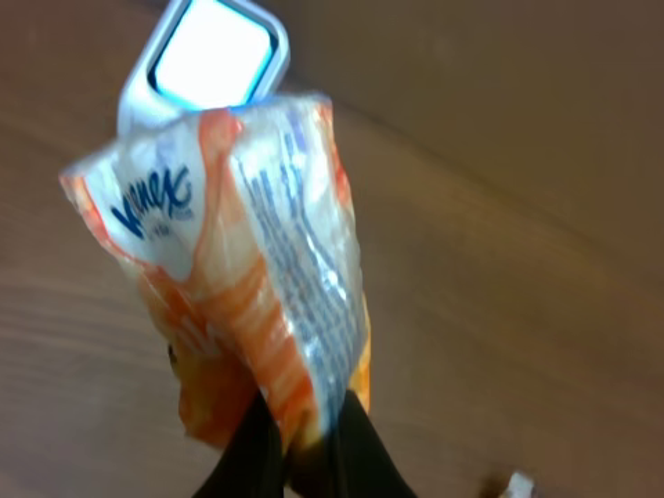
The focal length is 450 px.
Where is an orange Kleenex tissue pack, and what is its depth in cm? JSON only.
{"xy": [210, 198], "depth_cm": 7.3}
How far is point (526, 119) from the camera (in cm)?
51.2
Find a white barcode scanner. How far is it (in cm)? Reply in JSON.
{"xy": [215, 60], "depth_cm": 32.1}
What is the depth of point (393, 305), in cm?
39.6
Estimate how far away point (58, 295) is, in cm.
31.6
